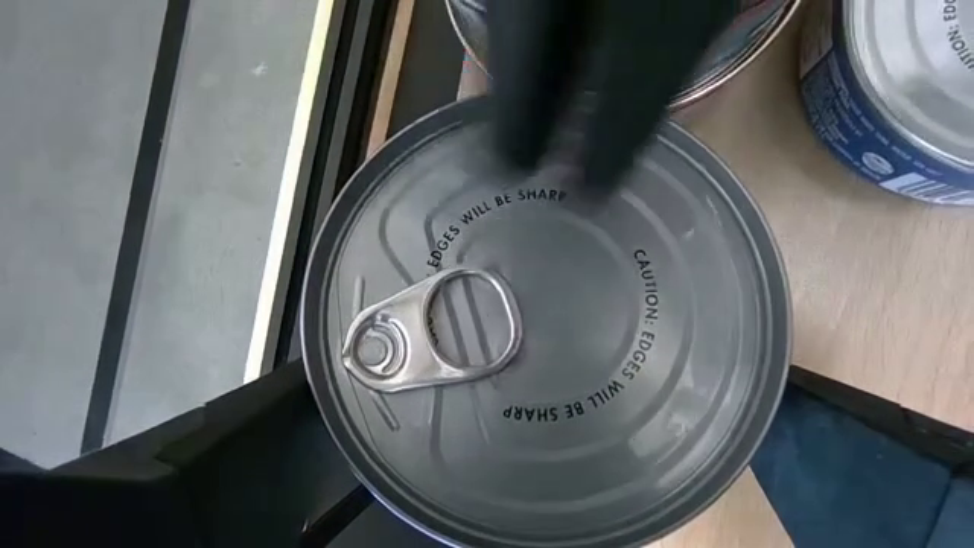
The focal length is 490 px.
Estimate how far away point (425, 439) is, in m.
0.086
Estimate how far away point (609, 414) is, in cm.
8.6
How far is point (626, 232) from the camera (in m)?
0.090
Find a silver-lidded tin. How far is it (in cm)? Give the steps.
Location: (572, 449)
Edge pixels: (301, 318), (788, 330)
Size in pixels = √((788 - 301)² + (330 - 318)²) = 487 px
Actual size ≈ 8.4 cm
Distance from the camera = focal length × actual size / size in pixels = 490 × 8.4 / 487 = 8.5 cm
